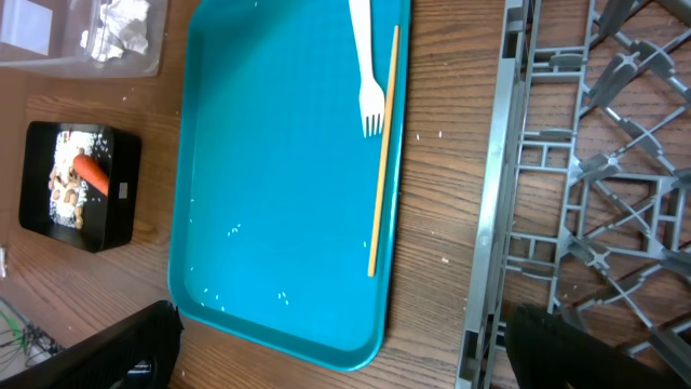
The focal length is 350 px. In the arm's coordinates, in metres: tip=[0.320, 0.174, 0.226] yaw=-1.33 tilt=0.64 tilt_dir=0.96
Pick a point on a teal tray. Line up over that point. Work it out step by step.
Teal tray: pixel (279, 160)
Where the gripper would land: (462, 243)
Gap right in the picture ≈ -0.197 m
Gap up in the picture ≈ 0.083 m
Picture right, in the arm's axes = (cos(yaw), sin(yaw)) = (cos(-1.33), sin(-1.33)) = (0.238, -0.971)
Picture up, in the arm's axes = (-sin(yaw), cos(yaw)) = (0.971, 0.238)
Move = gap right * picture right + gap up * picture up = -0.197 * (0.238, -0.971) + 0.083 * (0.971, 0.238) = (0.034, 0.211) m
New position = tip + move = (0.320, 0.174) + (0.034, 0.211) = (0.354, 0.385) m
Length of the move = sqrt(0.034^2 + 0.211^2) = 0.214 m
Already lined up (within 0.02 m)? 0.214 >= 0.02, so no
